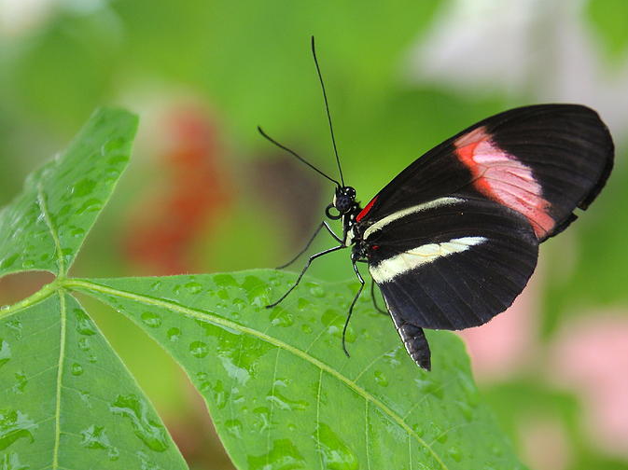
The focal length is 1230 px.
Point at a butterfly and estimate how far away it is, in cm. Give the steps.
Position in the image: (469, 215)
Edges: (271, 305), (604, 126)
Apparent span = sqrt((604 - 271)^2 + (305 - 126)^2) = 378 px
Real span ≈ 5.2 cm
Depth = focal length * real span / apparent span = 1230 * 5.2 / 378 = 16.9 cm
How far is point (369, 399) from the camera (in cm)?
14.3
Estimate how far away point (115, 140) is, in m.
0.157
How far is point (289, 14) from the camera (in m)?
0.225
